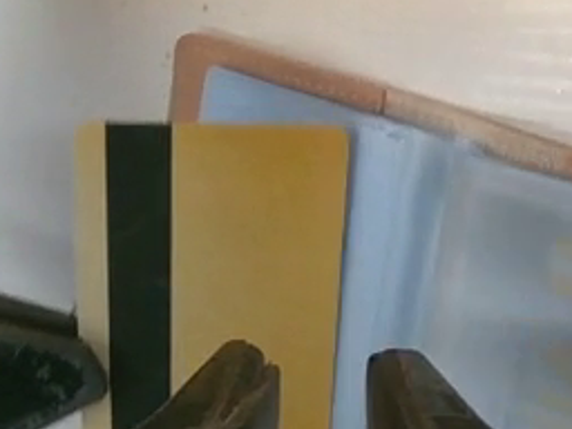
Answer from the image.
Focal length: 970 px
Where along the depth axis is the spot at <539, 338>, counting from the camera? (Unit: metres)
Approximately 0.185 m
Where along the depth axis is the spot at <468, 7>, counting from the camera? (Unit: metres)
Approximately 0.185 m
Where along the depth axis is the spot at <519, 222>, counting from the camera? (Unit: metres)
Approximately 0.186 m
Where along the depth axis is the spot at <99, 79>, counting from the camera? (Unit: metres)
Approximately 0.255 m
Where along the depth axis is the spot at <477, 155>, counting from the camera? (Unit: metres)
Approximately 0.189 m
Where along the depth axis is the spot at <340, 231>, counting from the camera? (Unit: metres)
Approximately 0.207 m
